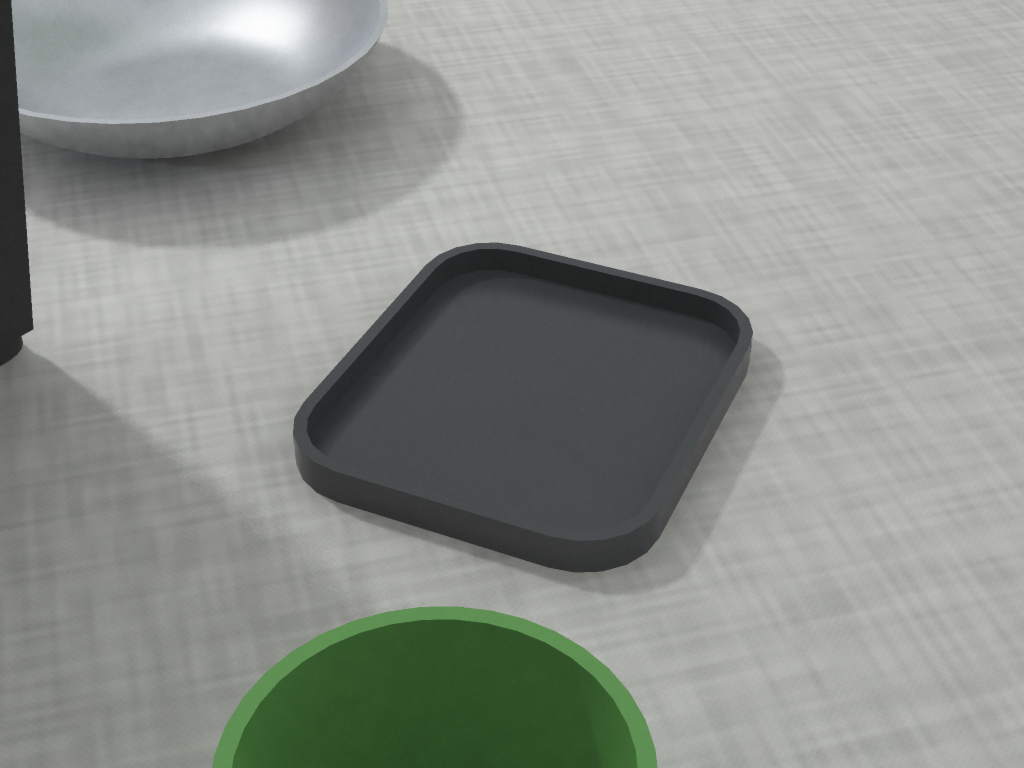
Input: I'd like to know which is nearer the camera: the tray at (528, 405) or the bowl at (182, 69). Tell me briefly.
Output: Closer: the tray
Input: in the picture how much farther away pixel (561, 332) is than pixel (425, 599)
Use inches. Round it. Tell me briefly.
Output: It's 3 inches farther away.
Input: i need the depth for pixel (438, 729)
Use inches. Round it. Tell me briefly.
Output: It's 11 inches away.
